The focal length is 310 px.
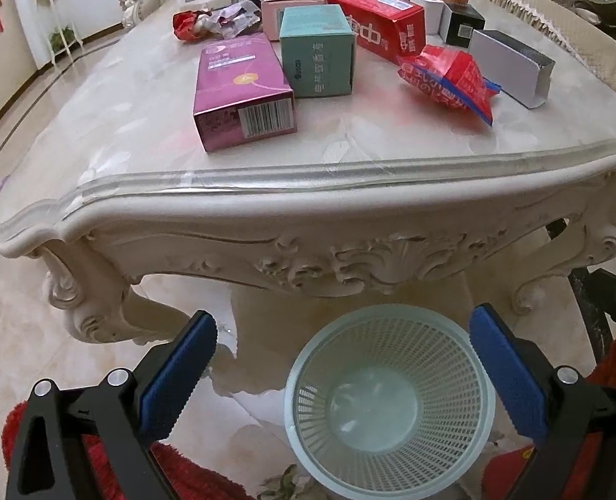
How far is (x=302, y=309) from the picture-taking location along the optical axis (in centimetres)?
63.1

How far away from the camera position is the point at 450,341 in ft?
1.175

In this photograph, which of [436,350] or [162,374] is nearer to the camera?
[162,374]

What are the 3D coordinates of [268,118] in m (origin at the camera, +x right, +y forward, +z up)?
(-0.024, 0.161, 0.073)

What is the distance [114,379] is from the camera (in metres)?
0.069

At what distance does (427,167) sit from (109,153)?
0.707 feet

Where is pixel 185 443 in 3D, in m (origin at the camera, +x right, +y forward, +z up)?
(-0.252, 0.495, -0.383)

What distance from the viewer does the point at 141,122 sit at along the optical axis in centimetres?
20.2

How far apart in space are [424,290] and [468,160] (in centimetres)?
50.1

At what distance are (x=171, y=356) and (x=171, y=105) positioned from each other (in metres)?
0.203

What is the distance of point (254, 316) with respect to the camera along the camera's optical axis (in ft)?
2.062

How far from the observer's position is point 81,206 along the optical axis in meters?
0.168

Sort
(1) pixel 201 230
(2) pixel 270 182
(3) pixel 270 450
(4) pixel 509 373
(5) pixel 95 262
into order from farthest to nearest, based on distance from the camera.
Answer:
(3) pixel 270 450 → (5) pixel 95 262 → (1) pixel 201 230 → (2) pixel 270 182 → (4) pixel 509 373

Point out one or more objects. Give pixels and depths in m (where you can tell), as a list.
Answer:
- magenta box (242,94): 0.153 m
- carved table legs (85,300): 0.272 m
- red rug (182,483)
- red box (383,23): 0.191 m
- red snack bag (449,76): 0.153 m
- teal box (318,51): 0.166 m

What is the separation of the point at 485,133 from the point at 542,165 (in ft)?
0.158

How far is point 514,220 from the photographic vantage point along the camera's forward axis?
0.266 metres

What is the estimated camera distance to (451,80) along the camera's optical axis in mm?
153

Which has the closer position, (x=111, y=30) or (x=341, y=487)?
(x=341, y=487)
